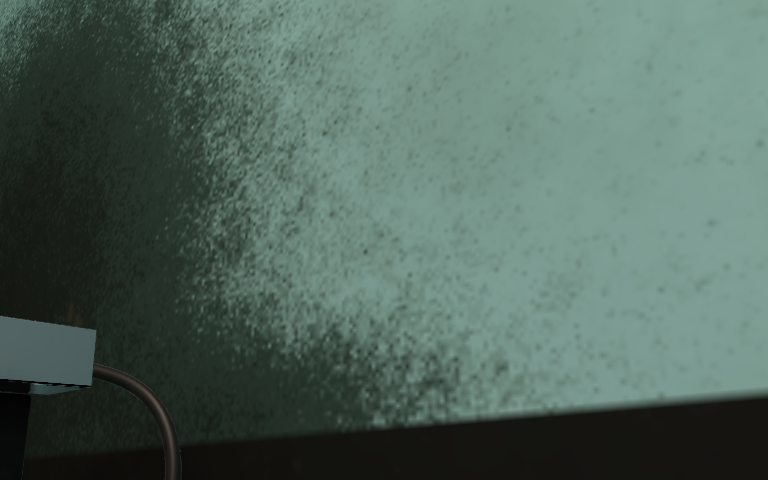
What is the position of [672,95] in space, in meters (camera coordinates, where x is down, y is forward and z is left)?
(-0.083, 0.394, -0.165)

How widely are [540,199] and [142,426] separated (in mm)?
398

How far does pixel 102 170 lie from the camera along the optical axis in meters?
0.737

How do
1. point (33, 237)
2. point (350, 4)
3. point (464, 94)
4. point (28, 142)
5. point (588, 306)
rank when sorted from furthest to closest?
point (28, 142) > point (33, 237) > point (350, 4) > point (464, 94) > point (588, 306)

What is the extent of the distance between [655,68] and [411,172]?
6.81 inches

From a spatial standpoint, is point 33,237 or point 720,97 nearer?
point 720,97

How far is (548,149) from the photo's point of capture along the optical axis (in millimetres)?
432

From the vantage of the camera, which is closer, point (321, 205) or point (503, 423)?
point (503, 423)

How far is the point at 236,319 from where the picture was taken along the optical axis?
56.0cm

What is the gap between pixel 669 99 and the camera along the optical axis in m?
0.394

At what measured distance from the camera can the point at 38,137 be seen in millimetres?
842

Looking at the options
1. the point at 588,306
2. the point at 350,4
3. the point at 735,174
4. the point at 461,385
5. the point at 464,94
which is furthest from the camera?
the point at 350,4

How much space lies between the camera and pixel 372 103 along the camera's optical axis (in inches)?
20.83

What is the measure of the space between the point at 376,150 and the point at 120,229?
0.317 m

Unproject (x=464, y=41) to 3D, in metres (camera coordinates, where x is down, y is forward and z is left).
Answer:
(-0.142, 0.491, -0.058)

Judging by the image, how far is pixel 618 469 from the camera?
36.3cm

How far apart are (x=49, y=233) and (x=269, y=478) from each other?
0.437 m

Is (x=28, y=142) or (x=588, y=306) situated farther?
(x=28, y=142)

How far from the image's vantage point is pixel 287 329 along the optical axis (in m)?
0.525

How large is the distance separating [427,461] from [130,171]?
1.473ft

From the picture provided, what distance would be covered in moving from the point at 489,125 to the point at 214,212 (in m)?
0.271

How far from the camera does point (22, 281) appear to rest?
781 mm

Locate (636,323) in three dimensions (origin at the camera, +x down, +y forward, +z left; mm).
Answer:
(46, 375, -138)
